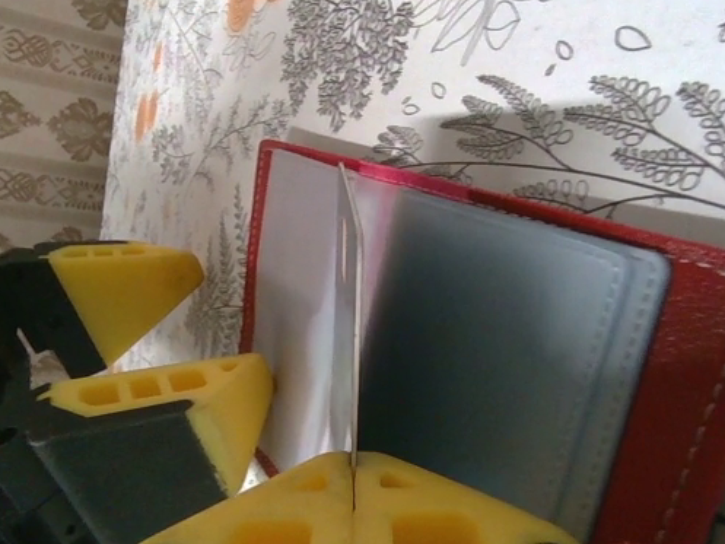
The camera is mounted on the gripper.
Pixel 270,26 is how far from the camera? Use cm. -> 22.1
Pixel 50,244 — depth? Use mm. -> 249
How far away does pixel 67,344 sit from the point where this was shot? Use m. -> 0.245
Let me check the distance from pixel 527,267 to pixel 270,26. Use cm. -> 17.1
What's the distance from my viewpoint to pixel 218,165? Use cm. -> 26.2
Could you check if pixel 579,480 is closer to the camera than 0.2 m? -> Yes
